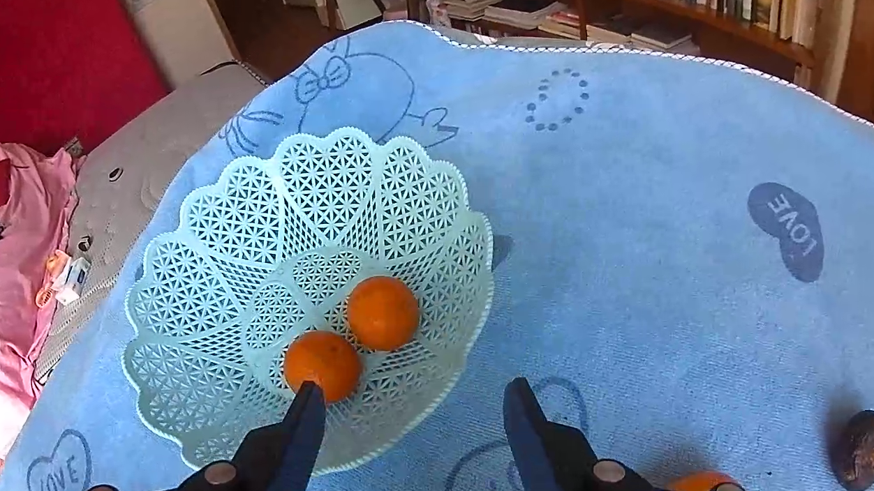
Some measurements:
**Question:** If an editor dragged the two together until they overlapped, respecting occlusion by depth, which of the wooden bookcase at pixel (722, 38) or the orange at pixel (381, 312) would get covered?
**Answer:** the wooden bookcase

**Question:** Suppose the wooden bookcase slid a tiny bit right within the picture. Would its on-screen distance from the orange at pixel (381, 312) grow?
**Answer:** yes

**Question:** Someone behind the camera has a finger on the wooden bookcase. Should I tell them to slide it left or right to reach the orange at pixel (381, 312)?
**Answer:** left

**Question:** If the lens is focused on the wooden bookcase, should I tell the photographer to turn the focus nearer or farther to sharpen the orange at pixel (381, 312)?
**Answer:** nearer

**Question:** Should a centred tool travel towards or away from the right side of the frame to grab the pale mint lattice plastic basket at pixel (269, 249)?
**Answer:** away from

